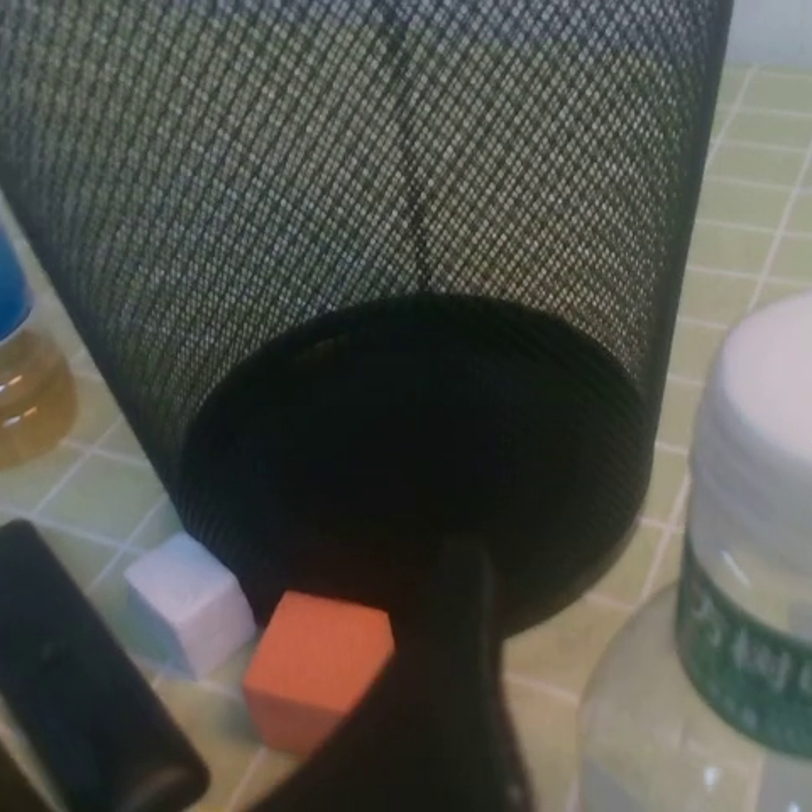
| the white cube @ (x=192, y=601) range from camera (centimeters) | 32.9 |
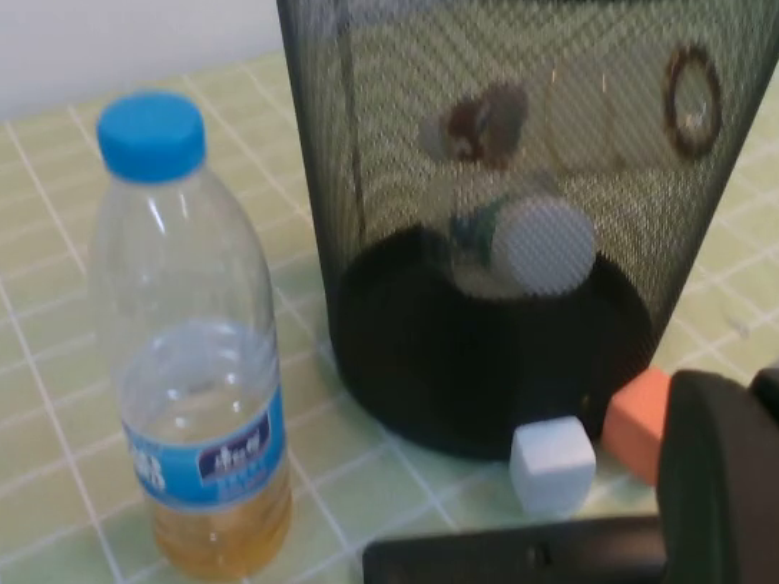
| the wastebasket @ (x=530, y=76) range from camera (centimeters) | 27.7 |
